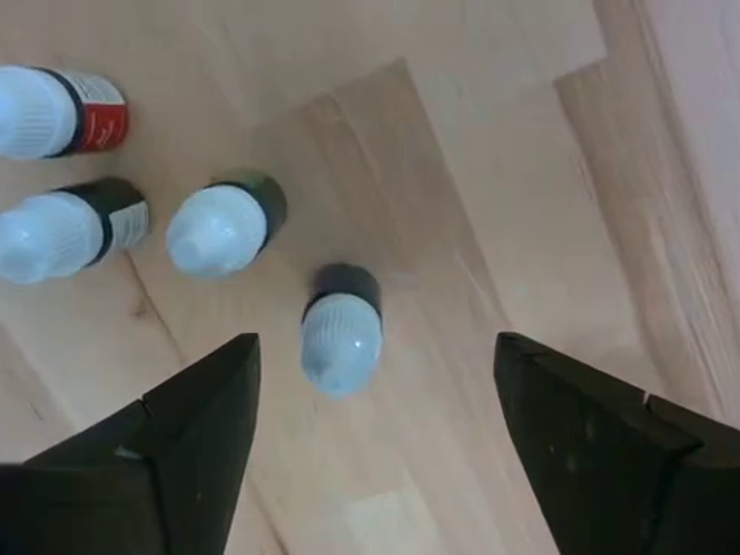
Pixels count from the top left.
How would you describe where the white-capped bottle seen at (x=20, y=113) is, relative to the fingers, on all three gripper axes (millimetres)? 69 mm to the left, 52 mm up and 1 mm back
